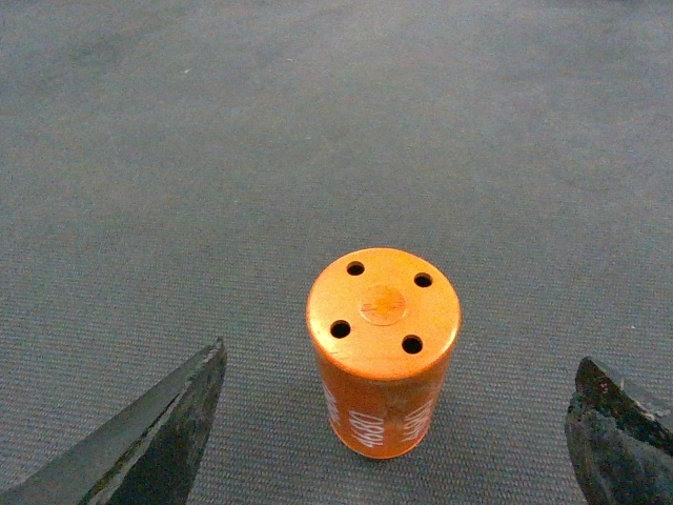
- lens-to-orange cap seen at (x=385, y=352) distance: 11.2 centimeters
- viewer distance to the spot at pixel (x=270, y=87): 39.3 centimeters
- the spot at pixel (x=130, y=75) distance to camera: 42.4 centimeters
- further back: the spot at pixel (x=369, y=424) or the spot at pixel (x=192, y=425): the spot at pixel (x=369, y=424)
